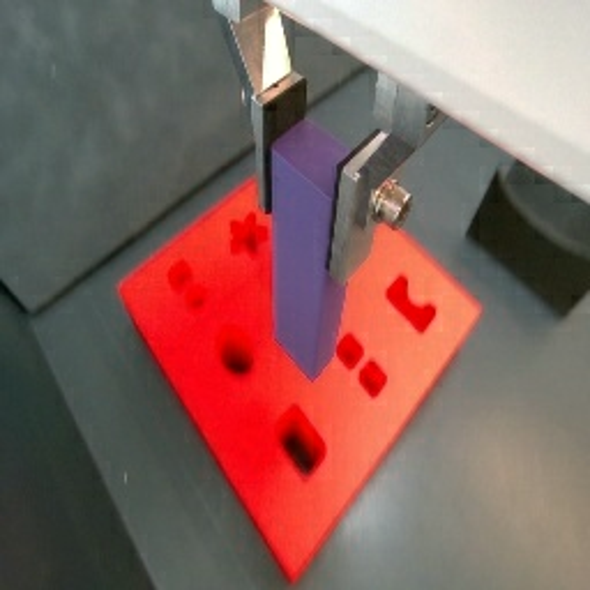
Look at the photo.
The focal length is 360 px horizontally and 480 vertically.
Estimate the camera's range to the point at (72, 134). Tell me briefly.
Close to 35.5 cm.
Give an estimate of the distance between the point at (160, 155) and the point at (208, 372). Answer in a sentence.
I get 21.7 cm.
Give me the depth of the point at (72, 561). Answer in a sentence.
The point at (72, 561) sits about 20.9 cm away.
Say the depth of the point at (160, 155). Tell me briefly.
40.1 cm, roughly.
